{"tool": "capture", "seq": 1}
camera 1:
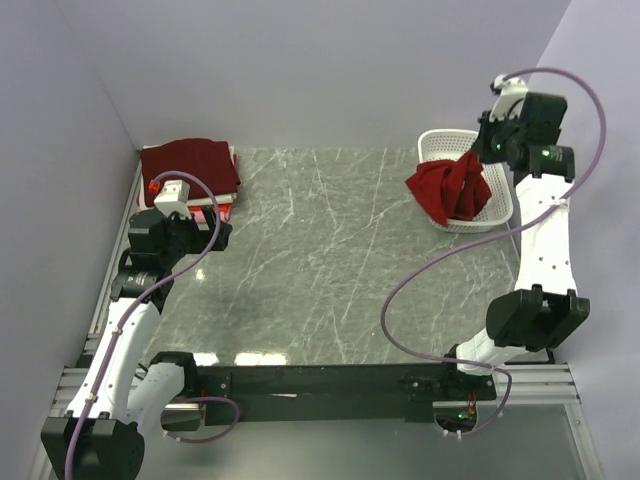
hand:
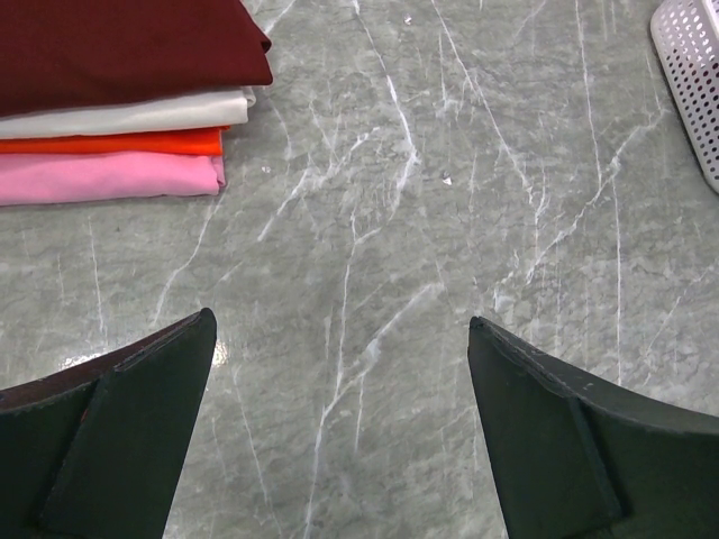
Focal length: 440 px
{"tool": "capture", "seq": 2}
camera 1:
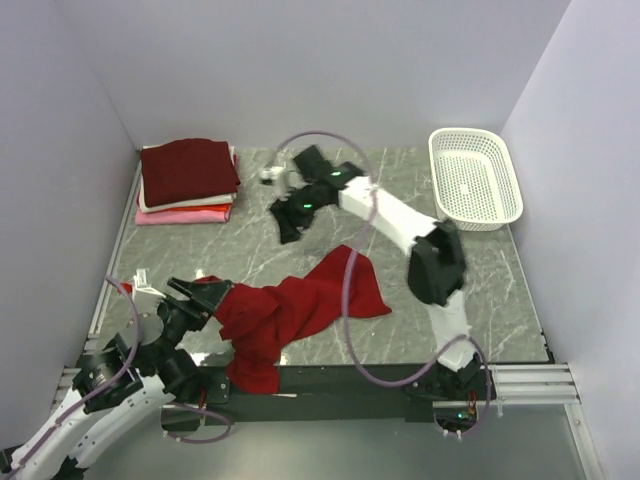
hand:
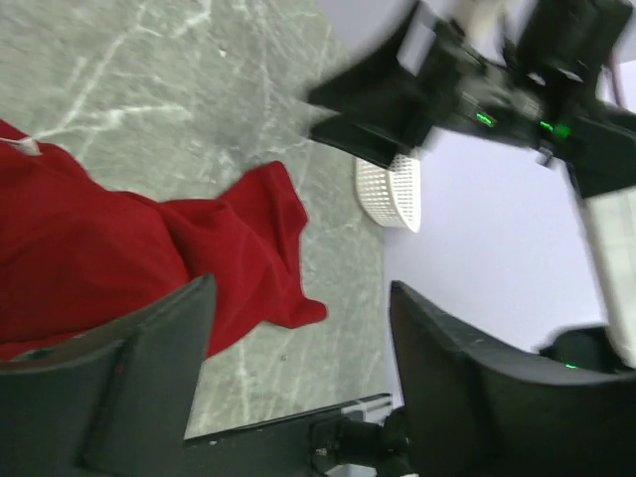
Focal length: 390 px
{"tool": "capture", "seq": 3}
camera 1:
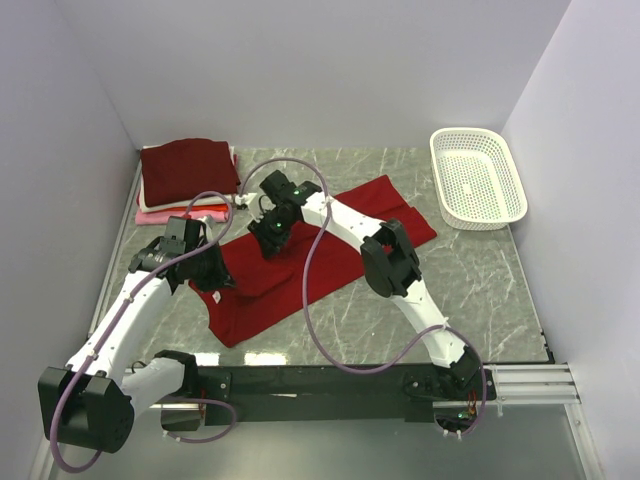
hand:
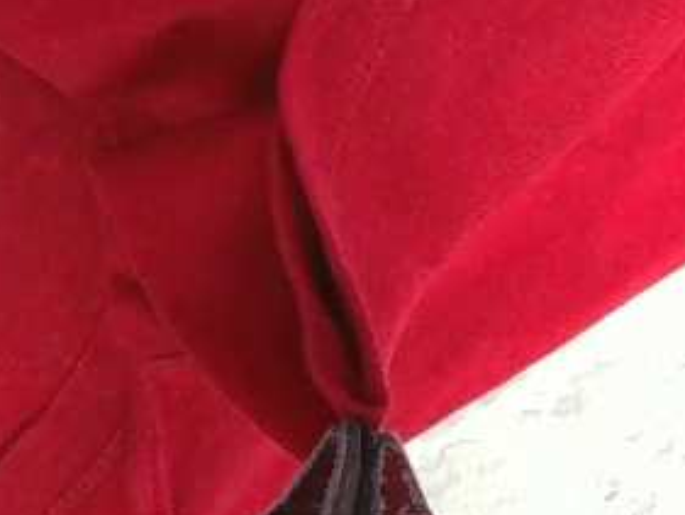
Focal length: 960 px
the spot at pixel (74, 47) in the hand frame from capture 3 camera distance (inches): 7.5
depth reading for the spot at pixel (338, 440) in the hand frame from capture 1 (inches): 13.3
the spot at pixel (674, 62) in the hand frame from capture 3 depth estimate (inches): 10.4
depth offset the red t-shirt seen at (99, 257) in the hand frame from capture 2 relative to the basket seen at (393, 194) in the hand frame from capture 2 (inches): -20.4
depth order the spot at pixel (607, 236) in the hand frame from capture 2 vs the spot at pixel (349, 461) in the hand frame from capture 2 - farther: spot at pixel (349, 461) in the hand frame from capture 2
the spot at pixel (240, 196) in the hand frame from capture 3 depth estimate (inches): 7.9
